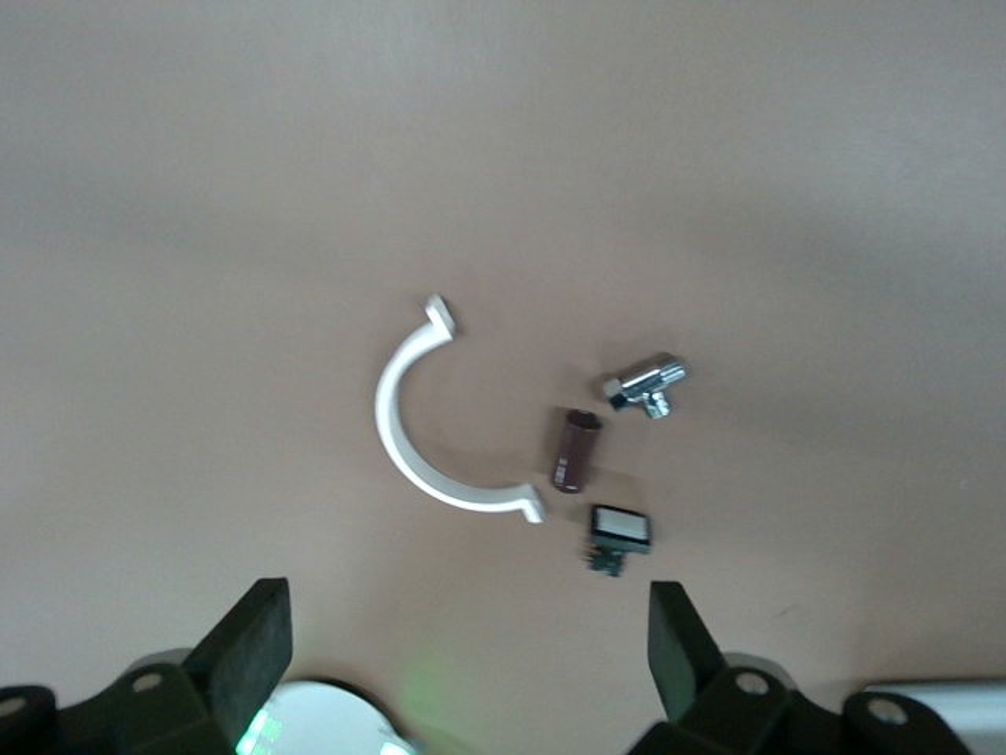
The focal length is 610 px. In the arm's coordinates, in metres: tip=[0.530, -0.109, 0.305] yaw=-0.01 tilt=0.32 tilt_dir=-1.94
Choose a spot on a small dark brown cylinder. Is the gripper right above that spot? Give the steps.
Small dark brown cylinder: pixel (582, 431)
Going straight down, the gripper lands at: (540, 309)
Offset right in the image ≈ 0.034 m
Offset up in the image ≈ -0.092 m
Image right, in the arm's axes = (cos(yaw), sin(yaw)) = (cos(-0.01), sin(-0.01)) = (1.000, -0.010)
Image up, in the arm's axes = (-sin(yaw), cos(yaw)) = (0.010, 1.000)
Move = offset right * image right + offset up * image up = 0.034 * (1.000, -0.010) + (-0.092) * (0.010, 1.000) = (0.033, -0.092) m
Target = tip + move = (0.530, -0.109) + (0.033, -0.092) = (0.563, -0.201) m
Length of the move = sqrt(0.033^2 + (-0.092)^2) = 0.098 m
Lined up (within 0.02 m)? 0.098 >= 0.02, so no
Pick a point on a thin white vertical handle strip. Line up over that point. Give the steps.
Thin white vertical handle strip: pixel (434, 334)
Going straight down, the gripper lands at: (540, 309)
Offset right in the image ≈ -0.078 m
Offset up in the image ≈ -0.015 m
Image right, in the arm's axes = (cos(yaw), sin(yaw)) = (cos(-0.01), sin(-0.01)) = (1.000, -0.010)
Image up, in the arm's axes = (-sin(yaw), cos(yaw)) = (0.010, 1.000)
Move = offset right * image right + offset up * image up = -0.078 * (1.000, -0.010) + (-0.015) * (0.010, 1.000) = (-0.078, -0.014) m
Target = tip + move = (0.530, -0.109) + (-0.078, -0.014) = (0.452, -0.123) m
Length of the move = sqrt((-0.078)^2 + (-0.014)^2) = 0.079 m
Lined up before moving (within 0.02 m)? 0.079 >= 0.02, so no
